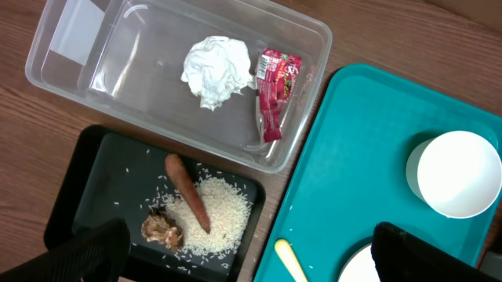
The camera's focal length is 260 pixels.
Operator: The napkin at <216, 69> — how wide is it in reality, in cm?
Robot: 9.5 centimeters
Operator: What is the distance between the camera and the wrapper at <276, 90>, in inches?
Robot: 14.8 inches
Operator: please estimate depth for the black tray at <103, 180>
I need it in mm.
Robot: 383 millimeters
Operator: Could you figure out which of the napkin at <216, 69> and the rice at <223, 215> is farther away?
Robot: the rice
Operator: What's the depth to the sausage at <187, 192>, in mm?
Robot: 363 millimeters
